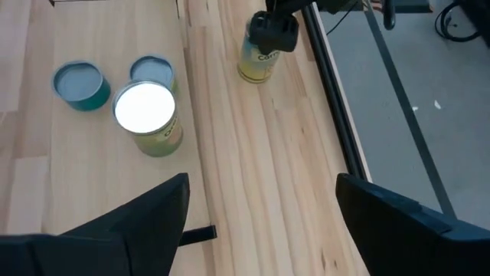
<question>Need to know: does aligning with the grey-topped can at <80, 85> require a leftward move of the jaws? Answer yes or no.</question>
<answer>Yes.</answer>
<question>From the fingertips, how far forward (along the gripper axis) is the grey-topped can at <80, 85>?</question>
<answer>The grey-topped can at <80, 85>: 25.3 centimeters.</answer>
